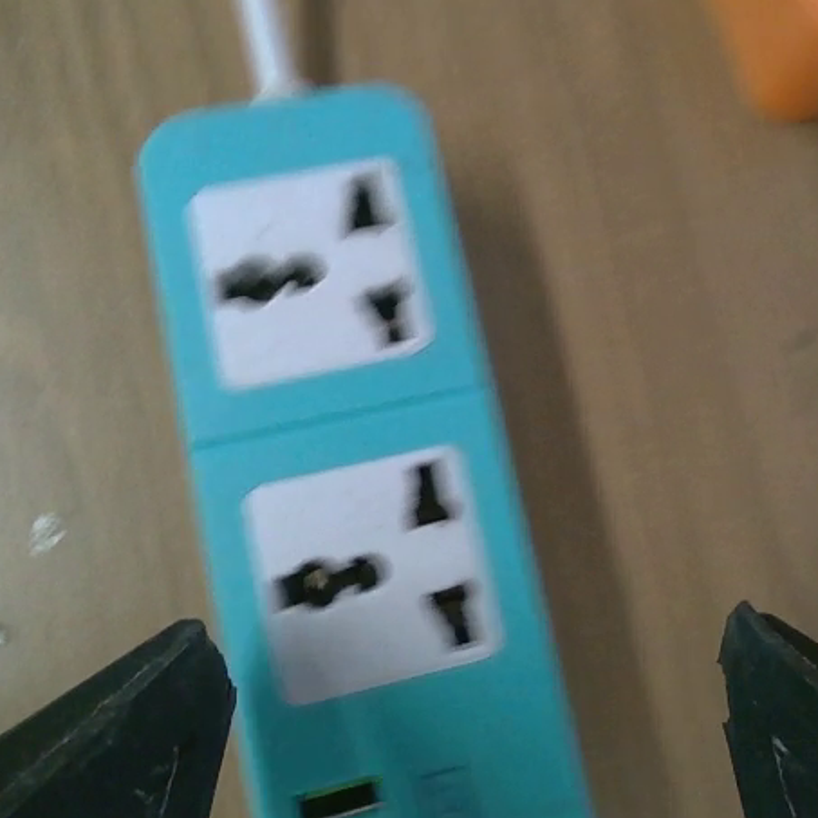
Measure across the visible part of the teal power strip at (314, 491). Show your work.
True size ~ 4.8 cm
Endpoints: (199, 513), (508, 456)
Size in pixels = sqrt((508 - 199)**2 + (513 - 456)**2) = 314 px
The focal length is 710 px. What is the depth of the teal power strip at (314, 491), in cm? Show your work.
Distance from the camera = focal length * true size / size in pixels = 710 * 4.8 / 314 = 10.9 cm
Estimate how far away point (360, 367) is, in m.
0.113
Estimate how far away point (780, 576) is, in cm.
14.5
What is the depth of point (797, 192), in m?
0.157
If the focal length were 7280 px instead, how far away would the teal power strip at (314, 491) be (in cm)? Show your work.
Distance from the camera = focal length * true size / size in pixels = 7280 * 4.8 / 314 = 111.3 cm
